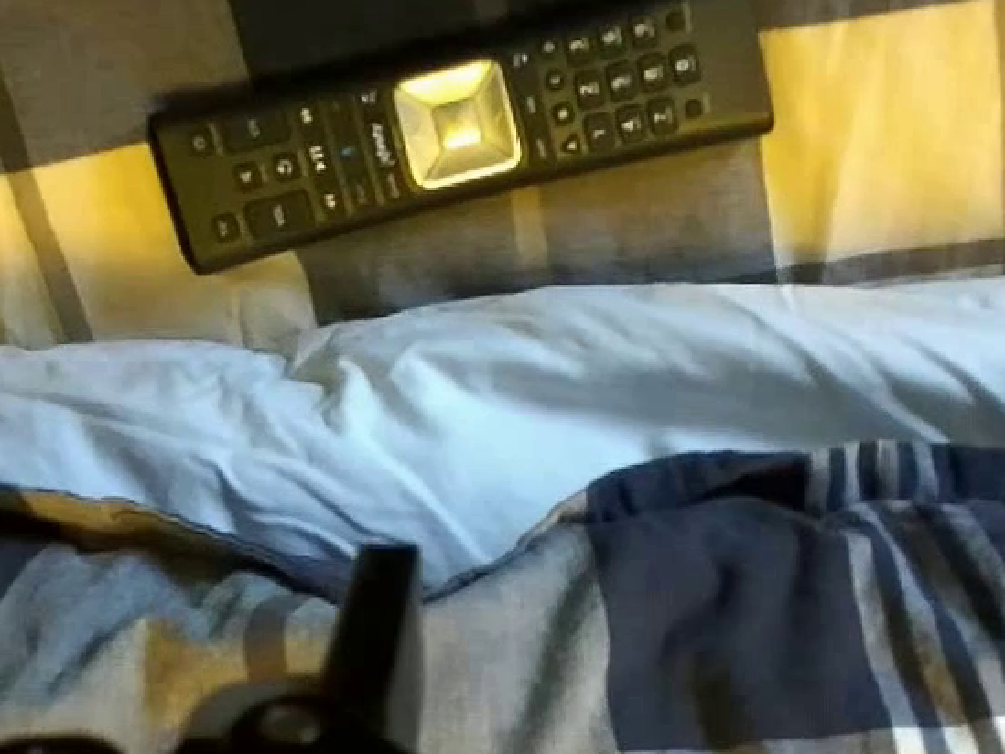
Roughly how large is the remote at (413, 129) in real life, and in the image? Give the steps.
Physical size ≈ 18.7 cm
Opposite edges: (165, 194), (760, 40)
Size in pixels = √((760 - 165)² + (194 - 40)²) = 615 px
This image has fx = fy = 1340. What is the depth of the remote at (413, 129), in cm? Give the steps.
Distance from the camera = focal length × physical size / size in pixels = 1340 × 18.7 / 615 = 40.7 cm
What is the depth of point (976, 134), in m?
0.417
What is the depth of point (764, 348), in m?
0.400
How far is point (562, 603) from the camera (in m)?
0.295
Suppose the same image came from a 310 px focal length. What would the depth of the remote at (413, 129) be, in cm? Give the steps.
Distance from the camera = focal length × physical size / size in pixels = 310 × 18.7 / 615 = 9.4 cm
